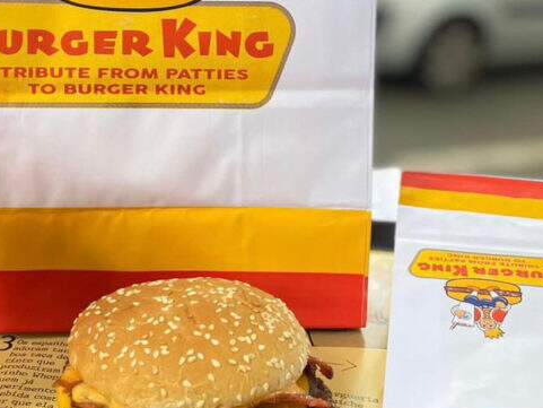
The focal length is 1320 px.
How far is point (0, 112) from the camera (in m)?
0.605
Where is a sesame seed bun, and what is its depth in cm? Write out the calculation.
Location: (187, 346)
Edge pixels: (68, 346), (307, 344)
Size in the image = √((307 − 68)² + (346 − 344)²) = 239 px
Physical size ≈ 9.8 cm
Depth = focal length × physical size ÷ size in the image = 1320 × 9.8 ÷ 239 = 54.1 cm
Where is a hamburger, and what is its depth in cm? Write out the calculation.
Location: (192, 387)
Edge pixels: (63, 375), (332, 400)
Size in the image = √((332 − 63)² + (400 − 375)²) = 270 px
Physical size ≈ 10.9 cm
Depth = focal length × physical size ÷ size in the image = 1320 × 10.9 ÷ 270 = 53.3 cm
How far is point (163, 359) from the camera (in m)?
0.532
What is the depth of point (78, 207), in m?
0.625
